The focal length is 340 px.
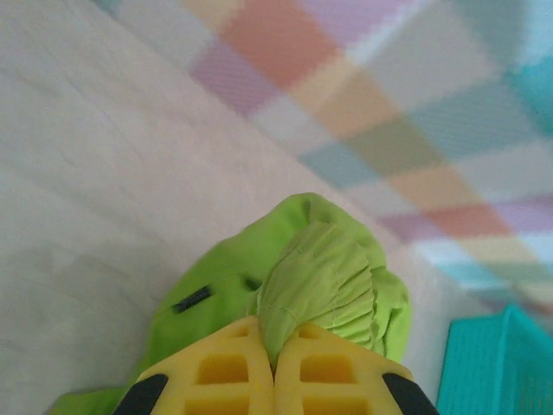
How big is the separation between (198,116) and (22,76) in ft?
0.538

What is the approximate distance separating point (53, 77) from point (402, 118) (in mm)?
334

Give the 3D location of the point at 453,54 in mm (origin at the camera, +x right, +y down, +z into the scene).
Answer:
(141, -120, 260)

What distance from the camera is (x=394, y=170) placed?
41.5 centimetres

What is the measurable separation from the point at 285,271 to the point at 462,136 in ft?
1.042

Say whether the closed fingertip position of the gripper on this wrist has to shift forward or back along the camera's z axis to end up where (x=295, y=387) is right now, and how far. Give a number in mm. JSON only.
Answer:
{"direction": "back", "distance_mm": 34}

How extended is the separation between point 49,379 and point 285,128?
342mm

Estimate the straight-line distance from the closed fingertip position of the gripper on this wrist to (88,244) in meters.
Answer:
0.274

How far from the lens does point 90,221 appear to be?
0.312 meters

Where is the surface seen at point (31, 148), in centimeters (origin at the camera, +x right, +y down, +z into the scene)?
(-20.9, -5.3, 29.3)

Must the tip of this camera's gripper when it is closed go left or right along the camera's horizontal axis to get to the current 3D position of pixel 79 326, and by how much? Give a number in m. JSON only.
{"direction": "left", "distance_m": 0.170}

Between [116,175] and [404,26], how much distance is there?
0.284m

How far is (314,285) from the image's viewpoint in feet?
0.277

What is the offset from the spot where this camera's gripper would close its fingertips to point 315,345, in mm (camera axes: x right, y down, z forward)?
(9, -5, -19)

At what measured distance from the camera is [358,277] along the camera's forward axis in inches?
3.84

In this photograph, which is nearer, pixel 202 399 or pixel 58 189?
pixel 202 399

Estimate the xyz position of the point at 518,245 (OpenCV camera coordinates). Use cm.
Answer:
(34.4, 5.1, 46.9)

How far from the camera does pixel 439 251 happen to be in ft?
1.862

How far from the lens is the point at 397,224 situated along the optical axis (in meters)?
0.533

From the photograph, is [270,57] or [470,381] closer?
[270,57]

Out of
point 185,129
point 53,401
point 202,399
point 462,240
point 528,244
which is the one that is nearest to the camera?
point 202,399

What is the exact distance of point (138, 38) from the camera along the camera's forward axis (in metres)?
0.359

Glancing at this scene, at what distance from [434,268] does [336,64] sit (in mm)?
463

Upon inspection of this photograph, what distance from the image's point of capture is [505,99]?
27.9cm

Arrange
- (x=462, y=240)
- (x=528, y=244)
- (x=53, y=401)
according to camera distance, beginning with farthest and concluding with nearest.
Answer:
(x=462, y=240)
(x=528, y=244)
(x=53, y=401)

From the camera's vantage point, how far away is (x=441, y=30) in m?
0.248

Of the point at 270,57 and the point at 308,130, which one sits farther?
the point at 308,130
